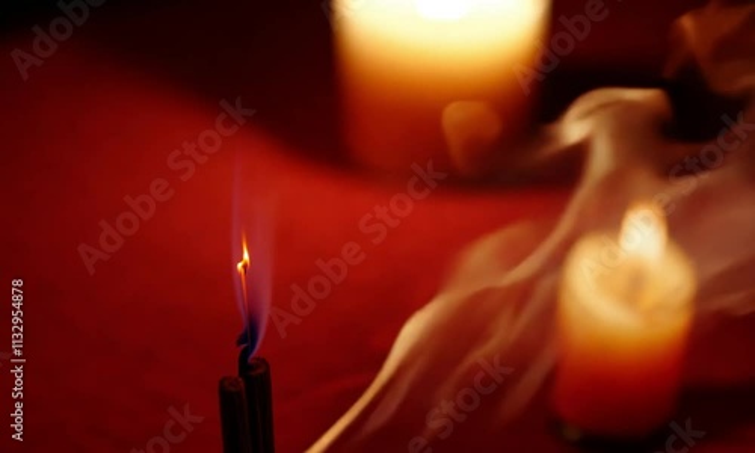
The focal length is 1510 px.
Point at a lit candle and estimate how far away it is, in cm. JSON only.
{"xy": [624, 328], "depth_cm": 43.3}
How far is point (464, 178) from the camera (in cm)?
56.5
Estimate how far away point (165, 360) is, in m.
0.479
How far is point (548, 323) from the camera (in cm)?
49.1
